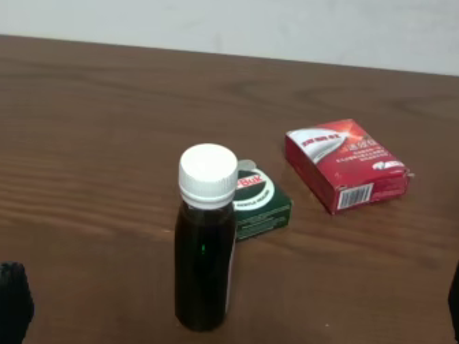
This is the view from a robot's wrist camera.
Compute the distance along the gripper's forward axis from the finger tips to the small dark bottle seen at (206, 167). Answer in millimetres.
Something like 113 mm.

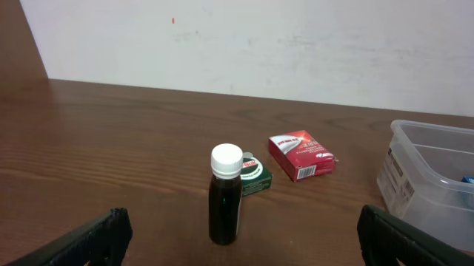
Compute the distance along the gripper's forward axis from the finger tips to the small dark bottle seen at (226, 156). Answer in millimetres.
Something like 113 mm.

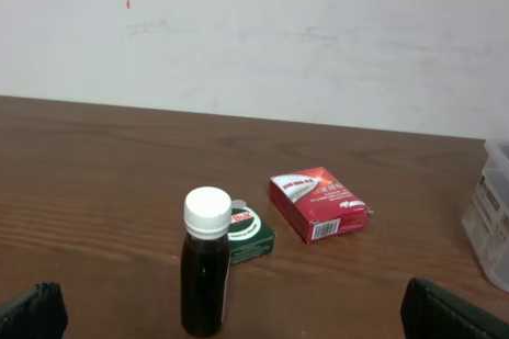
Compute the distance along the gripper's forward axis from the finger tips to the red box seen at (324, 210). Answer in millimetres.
Something like 228 mm.

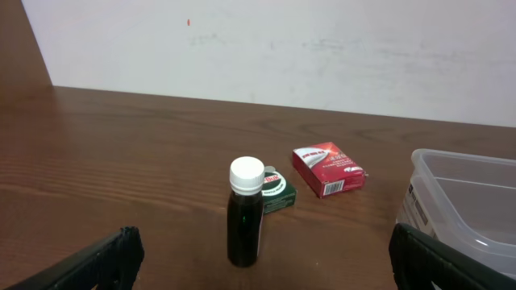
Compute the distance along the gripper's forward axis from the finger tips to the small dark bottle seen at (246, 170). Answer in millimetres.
Something like 113 mm.

